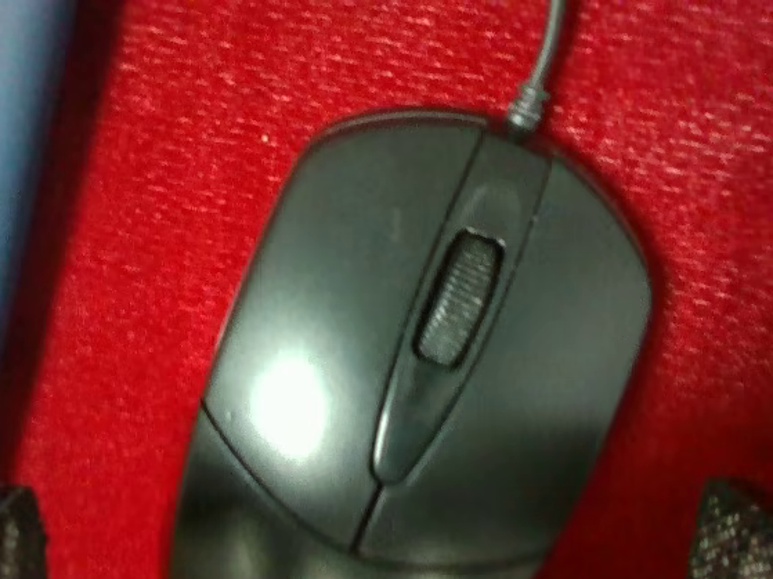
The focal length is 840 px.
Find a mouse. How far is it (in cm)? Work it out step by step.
Pixel: (436, 325)
Endpoints: (218, 343), (583, 487)
Size in the image = sqrt((583 - 218)^2 + (487 - 343)^2) = 392 px
Physical size: about 5.6 cm
Distance from the camera = focal length * physical size / size in the image = 840 * 5.6 / 392 = 12.0 cm
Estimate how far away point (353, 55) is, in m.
0.131
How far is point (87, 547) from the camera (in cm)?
16.5
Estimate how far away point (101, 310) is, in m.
0.148
